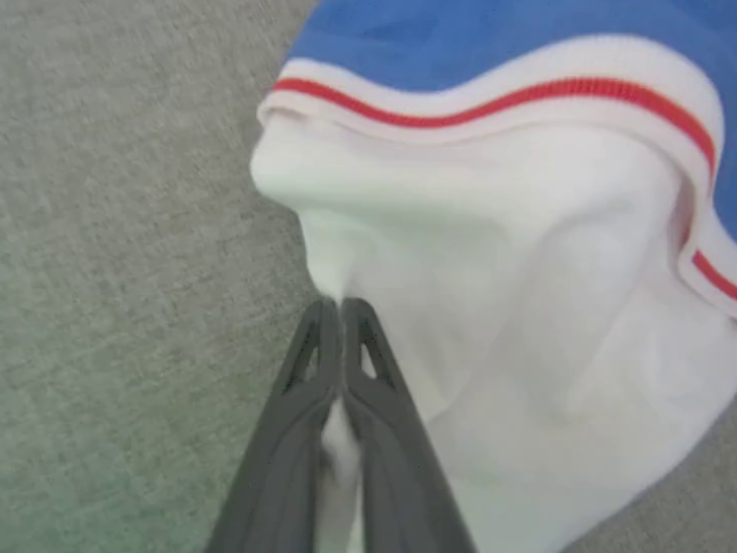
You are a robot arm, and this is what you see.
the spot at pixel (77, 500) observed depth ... 9.7 cm
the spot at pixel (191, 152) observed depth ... 11.0 cm
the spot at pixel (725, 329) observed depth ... 12.3 cm
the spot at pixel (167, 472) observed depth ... 10.1 cm
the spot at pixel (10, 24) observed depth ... 10.7 cm
